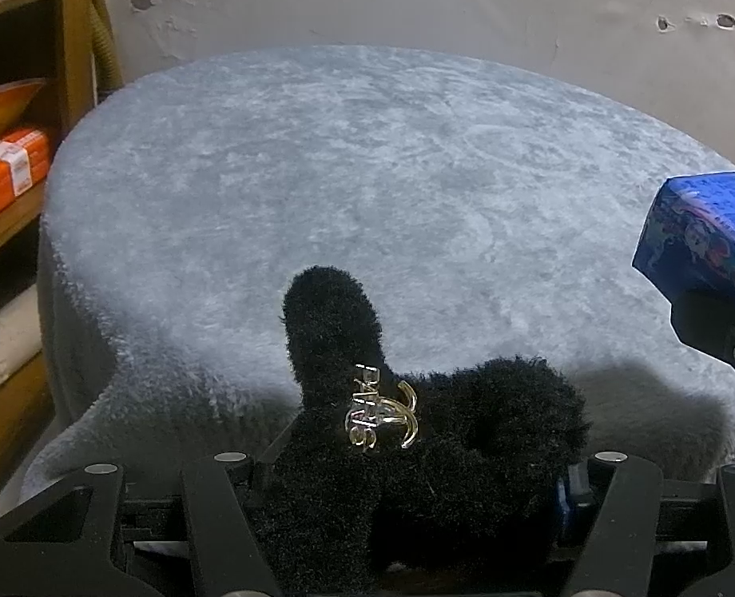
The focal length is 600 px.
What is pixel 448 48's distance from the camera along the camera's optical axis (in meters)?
0.993

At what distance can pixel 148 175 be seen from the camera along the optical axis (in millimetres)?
353

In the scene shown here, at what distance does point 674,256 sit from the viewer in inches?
6.96

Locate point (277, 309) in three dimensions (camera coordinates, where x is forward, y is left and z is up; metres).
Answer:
(0.262, 0.040, -0.005)

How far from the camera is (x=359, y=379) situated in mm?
121

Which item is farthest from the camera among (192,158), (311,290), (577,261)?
(192,158)

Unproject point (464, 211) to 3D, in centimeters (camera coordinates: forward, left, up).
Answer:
(35.5, -5.8, 5.2)

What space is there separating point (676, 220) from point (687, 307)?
1.12 inches

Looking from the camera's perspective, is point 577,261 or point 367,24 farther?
point 367,24

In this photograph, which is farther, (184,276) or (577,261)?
(577,261)

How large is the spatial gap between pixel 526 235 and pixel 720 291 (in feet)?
0.600

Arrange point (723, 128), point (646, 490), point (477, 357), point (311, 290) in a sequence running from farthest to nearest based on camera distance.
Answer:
point (723, 128), point (477, 357), point (311, 290), point (646, 490)

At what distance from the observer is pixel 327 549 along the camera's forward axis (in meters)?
0.092

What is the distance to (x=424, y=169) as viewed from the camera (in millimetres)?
398

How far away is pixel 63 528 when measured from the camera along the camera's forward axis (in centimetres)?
8.2

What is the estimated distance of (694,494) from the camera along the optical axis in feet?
0.281

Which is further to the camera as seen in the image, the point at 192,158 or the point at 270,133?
the point at 270,133

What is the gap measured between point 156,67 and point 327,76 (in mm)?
767

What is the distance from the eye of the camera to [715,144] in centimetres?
94.7

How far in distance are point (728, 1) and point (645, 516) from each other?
1081 millimetres

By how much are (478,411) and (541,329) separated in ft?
0.515

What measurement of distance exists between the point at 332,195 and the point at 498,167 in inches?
5.28

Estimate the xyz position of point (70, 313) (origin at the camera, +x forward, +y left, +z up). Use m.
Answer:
(0.262, 0.143, -0.007)
